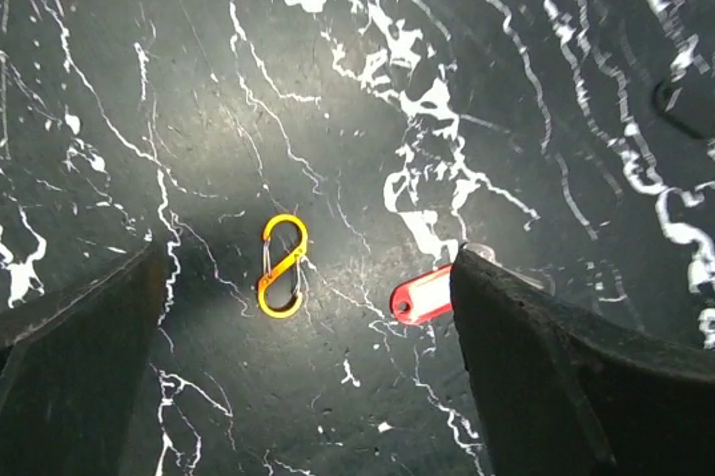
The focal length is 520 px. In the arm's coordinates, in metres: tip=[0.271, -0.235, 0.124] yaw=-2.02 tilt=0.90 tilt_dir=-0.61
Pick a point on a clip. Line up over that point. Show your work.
Clip: pixel (292, 259)
Spot straight below the gripper: (265, 230)
Offset right in the image ≈ 0.013 m
Offset up in the image ≈ -0.015 m
Image right, in the arm's axes = (cos(yaw), sin(yaw)) = (cos(-2.02), sin(-2.02)) = (-0.434, -0.901)
Image up, in the arm's axes = (-sin(yaw), cos(yaw)) = (0.901, -0.434)
Move = offset right · image right + offset up · image up = 0.013 · (-0.434, -0.901) + (-0.015) · (0.901, -0.434) = (-0.019, -0.005) m
Goal = tip + move = (0.271, -0.235) + (-0.019, -0.005) = (0.252, -0.240) m
Length of the move = √((-0.019)² + (-0.005)²) = 0.01965 m
Lined up before the move (within 0.02 m)? 0.01965 < 0.02, so yes
